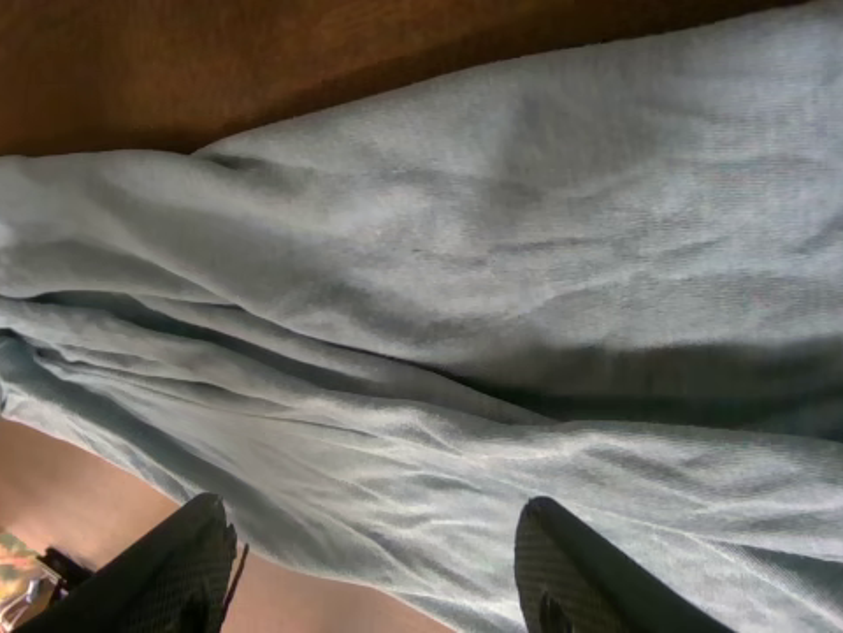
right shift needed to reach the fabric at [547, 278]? Yes.
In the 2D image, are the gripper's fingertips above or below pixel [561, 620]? Above.
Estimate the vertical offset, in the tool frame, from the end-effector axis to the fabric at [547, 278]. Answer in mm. 23 millimetres up.
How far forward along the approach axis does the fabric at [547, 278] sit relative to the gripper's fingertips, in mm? 54 millimetres.
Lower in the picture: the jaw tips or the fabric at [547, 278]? The jaw tips.
